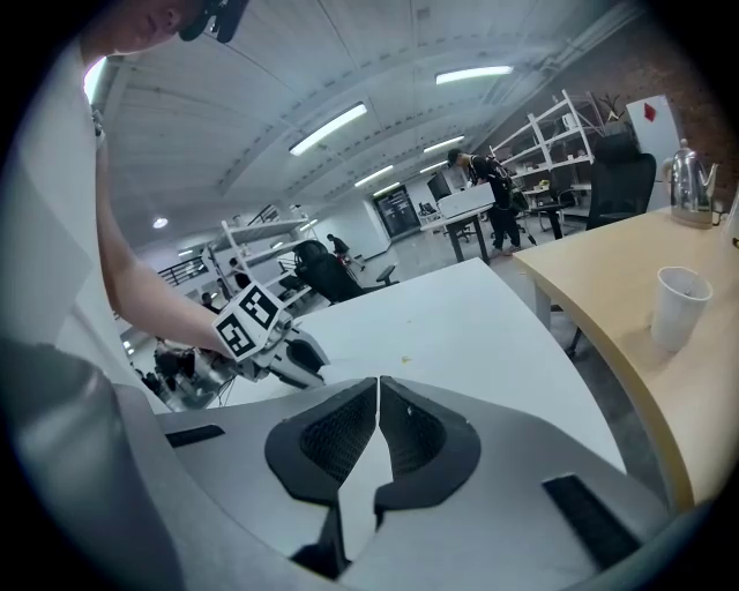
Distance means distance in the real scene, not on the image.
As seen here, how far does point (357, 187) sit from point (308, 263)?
5009 mm

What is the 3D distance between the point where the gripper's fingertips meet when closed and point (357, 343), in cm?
27.1

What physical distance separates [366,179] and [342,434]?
19.070 feet

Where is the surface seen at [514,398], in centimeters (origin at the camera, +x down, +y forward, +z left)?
(10.4, 13.3, -13.8)

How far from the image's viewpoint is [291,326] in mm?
271

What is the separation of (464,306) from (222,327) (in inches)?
15.52

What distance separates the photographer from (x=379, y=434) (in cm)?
16.4

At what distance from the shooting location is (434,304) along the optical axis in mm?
374

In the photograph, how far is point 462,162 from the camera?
5.599 ft

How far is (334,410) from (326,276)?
3.707ft

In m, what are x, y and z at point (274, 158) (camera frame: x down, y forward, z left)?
(-2.307, 2.251, 1.741)

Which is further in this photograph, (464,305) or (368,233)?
(368,233)

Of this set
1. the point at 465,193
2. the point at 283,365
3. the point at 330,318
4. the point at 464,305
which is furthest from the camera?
the point at 465,193

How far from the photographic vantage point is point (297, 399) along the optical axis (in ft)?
0.81

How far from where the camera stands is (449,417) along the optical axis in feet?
0.21

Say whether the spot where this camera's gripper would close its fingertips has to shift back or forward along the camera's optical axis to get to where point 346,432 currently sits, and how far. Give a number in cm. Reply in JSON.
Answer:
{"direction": "back", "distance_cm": 3.0}

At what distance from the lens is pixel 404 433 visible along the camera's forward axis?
0.08m

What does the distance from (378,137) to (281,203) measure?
2615 mm

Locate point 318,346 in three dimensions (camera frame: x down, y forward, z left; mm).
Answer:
(93, 298, 106)

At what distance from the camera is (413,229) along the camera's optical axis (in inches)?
205.88

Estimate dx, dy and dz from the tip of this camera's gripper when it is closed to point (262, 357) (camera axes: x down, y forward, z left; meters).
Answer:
(0.033, 0.103, 0.152)

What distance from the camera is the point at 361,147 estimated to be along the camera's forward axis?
3025 millimetres

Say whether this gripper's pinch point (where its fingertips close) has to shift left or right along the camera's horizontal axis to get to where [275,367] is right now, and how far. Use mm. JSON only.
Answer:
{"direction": "left", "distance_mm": 138}

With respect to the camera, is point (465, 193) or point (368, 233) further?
point (368, 233)

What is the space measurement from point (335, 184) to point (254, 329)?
219.37 inches

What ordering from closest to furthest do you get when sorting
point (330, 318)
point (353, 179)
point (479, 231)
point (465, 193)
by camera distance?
point (330, 318) < point (465, 193) < point (479, 231) < point (353, 179)

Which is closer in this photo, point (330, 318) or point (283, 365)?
point (283, 365)
